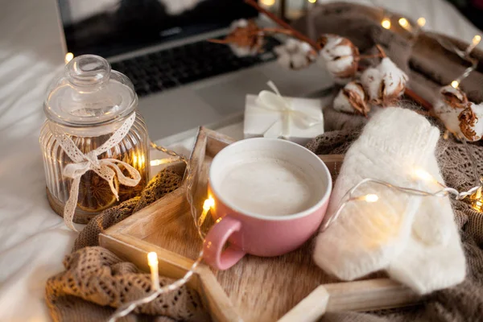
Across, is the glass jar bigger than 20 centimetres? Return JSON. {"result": false}
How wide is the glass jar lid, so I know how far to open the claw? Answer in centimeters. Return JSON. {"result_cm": 8.9}
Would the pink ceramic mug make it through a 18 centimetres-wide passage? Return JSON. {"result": true}
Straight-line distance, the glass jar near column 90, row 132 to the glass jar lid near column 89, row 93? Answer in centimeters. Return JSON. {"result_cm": 4.3}
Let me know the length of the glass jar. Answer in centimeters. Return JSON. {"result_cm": 16.9}
